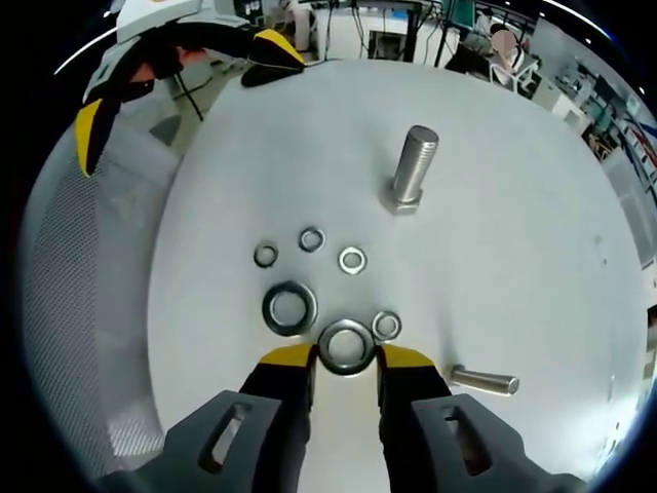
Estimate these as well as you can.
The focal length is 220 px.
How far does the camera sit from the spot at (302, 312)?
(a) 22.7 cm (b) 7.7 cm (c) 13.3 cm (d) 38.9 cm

(c)

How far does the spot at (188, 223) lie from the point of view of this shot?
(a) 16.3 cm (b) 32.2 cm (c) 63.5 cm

(a)

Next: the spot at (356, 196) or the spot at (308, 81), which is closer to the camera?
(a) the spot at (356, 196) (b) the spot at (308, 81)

(a)

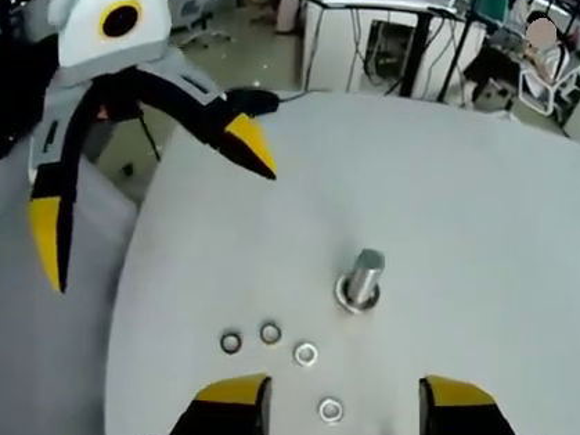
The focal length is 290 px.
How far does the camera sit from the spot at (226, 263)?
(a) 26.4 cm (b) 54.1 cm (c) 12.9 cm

(a)

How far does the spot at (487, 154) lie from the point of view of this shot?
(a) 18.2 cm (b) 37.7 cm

(b)

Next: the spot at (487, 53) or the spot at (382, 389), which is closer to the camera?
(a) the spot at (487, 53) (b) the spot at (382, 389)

(b)

